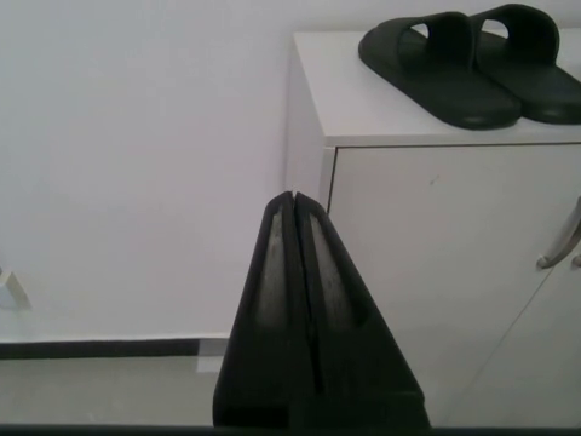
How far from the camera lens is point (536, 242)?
373 mm

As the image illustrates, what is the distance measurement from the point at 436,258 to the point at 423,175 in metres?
0.101

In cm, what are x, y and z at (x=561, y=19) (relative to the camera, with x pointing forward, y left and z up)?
(52.0, -33.5, 24.6)

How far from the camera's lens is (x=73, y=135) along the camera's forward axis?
52.8 cm

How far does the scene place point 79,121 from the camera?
1.696 ft

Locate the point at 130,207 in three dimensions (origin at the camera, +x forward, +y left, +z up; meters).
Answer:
(0.615, 0.257, 0.017)

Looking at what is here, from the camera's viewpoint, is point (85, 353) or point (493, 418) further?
point (85, 353)

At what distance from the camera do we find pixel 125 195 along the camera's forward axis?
0.599 meters

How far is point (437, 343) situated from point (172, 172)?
0.423 metres

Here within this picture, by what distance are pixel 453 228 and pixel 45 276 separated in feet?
2.262

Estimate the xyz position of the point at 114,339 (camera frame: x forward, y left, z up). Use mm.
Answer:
(825, 382, -263)

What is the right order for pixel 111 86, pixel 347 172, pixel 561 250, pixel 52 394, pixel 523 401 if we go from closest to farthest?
pixel 347 172 < pixel 561 250 < pixel 111 86 < pixel 523 401 < pixel 52 394

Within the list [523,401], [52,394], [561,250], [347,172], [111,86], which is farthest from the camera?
[52,394]

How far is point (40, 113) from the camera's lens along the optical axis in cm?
50.3

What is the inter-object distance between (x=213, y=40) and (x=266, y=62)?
70 mm

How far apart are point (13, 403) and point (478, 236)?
3.061 feet

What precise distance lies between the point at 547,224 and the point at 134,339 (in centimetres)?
77.5

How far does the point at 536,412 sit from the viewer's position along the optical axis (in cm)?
65.3

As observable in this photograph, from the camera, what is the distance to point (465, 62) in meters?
0.354

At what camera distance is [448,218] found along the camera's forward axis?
33.5 centimetres

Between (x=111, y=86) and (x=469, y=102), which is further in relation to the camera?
(x=111, y=86)

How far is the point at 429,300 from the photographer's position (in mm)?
411

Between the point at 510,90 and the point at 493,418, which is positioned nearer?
the point at 510,90
